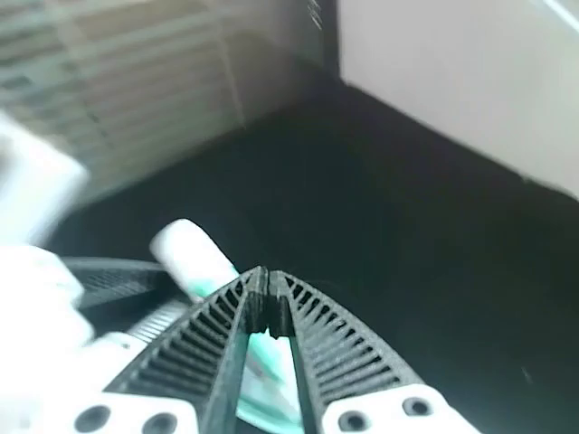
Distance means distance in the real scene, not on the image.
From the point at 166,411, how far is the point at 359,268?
0.399m

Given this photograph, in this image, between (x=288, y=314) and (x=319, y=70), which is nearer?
(x=288, y=314)

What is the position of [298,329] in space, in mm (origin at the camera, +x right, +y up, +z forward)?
(3, -30, 103)

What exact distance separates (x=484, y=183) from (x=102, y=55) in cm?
53.7

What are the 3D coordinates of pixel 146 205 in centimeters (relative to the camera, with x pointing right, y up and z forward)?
(-21.0, 1.0, 61.7)

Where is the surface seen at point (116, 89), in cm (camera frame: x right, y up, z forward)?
(-24.6, 17.9, 59.8)

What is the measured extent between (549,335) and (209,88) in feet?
1.870

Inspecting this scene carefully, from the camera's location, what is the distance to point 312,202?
0.557 meters

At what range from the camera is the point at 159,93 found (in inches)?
25.00

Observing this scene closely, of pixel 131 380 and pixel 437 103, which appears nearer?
pixel 131 380

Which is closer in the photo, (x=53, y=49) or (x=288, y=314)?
(x=288, y=314)

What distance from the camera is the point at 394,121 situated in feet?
2.204

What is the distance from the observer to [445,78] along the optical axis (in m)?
0.555

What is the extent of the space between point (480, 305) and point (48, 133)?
0.588 m

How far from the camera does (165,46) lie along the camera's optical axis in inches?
23.80

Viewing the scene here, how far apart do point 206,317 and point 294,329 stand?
23 millimetres

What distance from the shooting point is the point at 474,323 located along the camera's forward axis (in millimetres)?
381

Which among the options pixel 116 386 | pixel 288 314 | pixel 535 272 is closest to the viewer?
pixel 116 386

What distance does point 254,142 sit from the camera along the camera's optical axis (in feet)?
2.305

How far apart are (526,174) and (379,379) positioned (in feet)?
1.721

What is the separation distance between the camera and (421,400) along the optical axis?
78 millimetres

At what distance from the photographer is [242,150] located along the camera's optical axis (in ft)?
2.260

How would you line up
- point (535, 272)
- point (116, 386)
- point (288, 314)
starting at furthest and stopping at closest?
point (535, 272), point (288, 314), point (116, 386)
